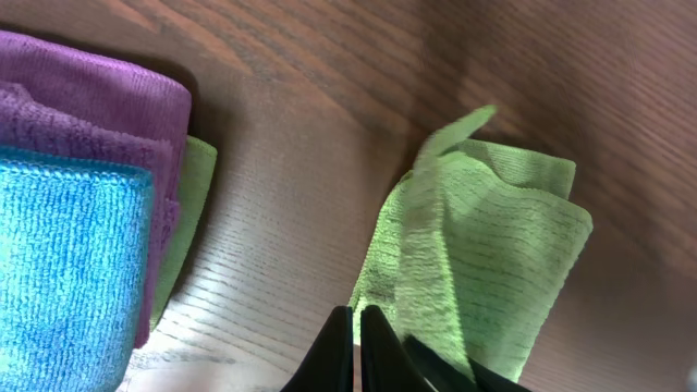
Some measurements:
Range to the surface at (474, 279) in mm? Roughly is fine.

241

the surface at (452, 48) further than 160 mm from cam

Yep.

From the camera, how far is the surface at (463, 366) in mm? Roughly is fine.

149

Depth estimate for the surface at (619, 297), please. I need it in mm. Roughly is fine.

287

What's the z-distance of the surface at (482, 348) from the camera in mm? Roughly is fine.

242

